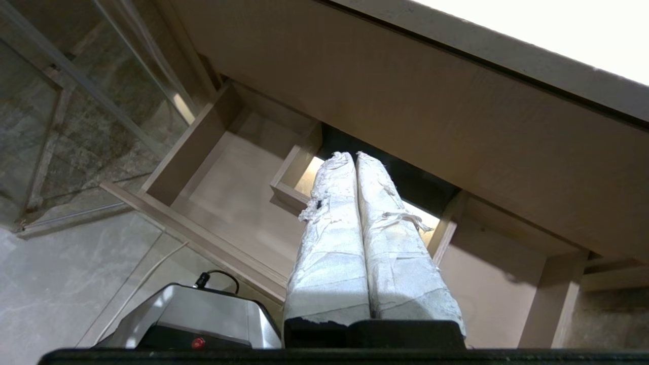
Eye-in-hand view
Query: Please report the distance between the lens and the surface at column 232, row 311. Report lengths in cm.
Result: 80.0
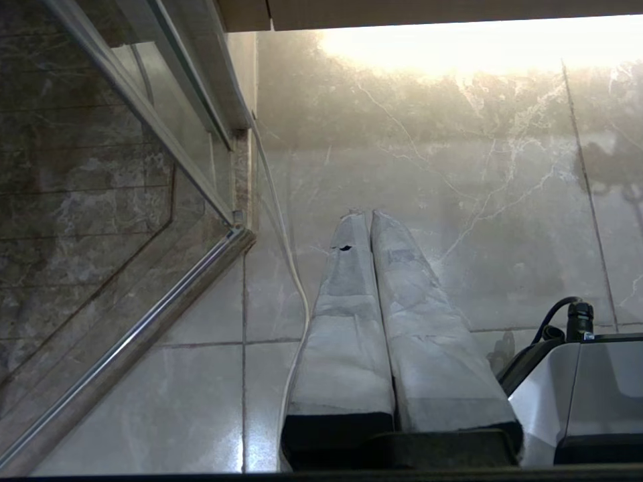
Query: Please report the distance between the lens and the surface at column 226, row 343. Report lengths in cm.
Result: 67.1
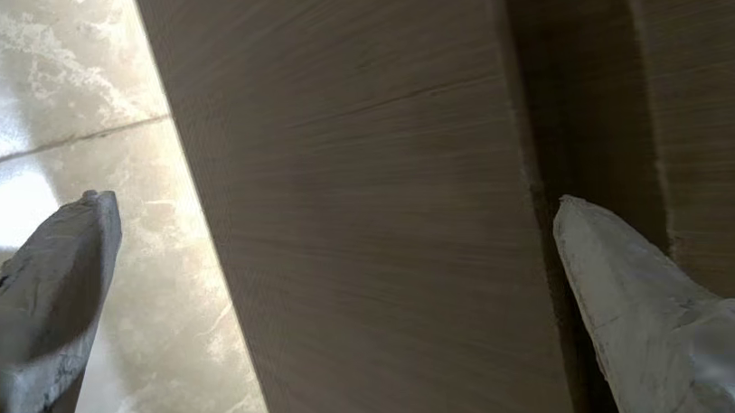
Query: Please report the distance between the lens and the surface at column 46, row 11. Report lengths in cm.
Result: 50.2
